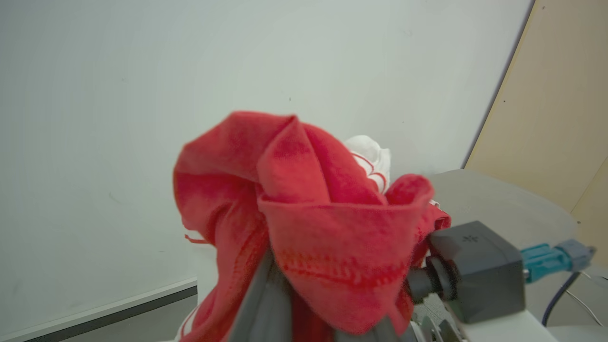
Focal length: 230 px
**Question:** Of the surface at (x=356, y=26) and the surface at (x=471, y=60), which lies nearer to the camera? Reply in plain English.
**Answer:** The surface at (x=356, y=26), it seems.

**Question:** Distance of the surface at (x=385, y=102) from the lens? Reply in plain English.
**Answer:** Estimated at 85.2 cm.

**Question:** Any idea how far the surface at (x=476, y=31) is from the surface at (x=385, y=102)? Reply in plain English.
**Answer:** They're about 62.3 cm apart.

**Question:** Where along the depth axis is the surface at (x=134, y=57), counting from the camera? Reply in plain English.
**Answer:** 41.1 cm.

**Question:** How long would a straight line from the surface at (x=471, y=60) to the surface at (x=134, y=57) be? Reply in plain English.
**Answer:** My estimate is 133.9 cm.

